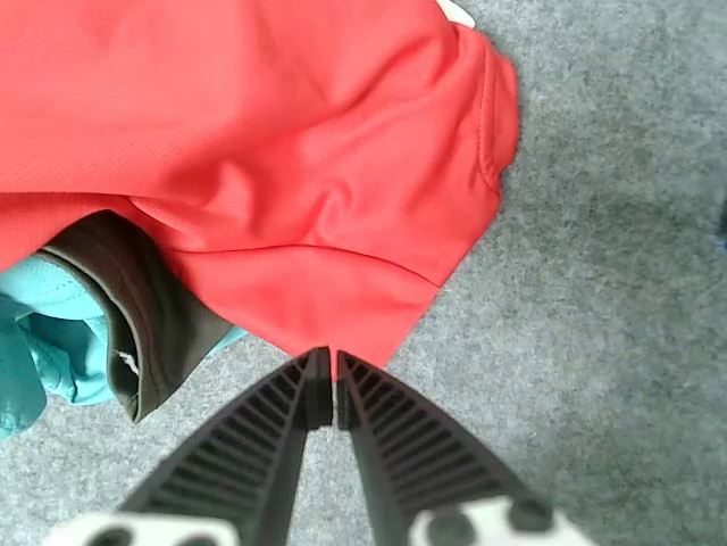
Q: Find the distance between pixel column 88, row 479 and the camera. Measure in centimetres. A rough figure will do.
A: 24 centimetres
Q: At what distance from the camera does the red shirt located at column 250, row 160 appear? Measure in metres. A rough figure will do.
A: 0.17 metres
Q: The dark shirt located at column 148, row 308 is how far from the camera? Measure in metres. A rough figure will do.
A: 0.18 metres
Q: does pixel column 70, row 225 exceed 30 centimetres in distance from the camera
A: no
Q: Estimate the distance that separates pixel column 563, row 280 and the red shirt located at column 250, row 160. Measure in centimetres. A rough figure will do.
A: 14 centimetres
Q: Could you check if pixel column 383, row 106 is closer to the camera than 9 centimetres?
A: no
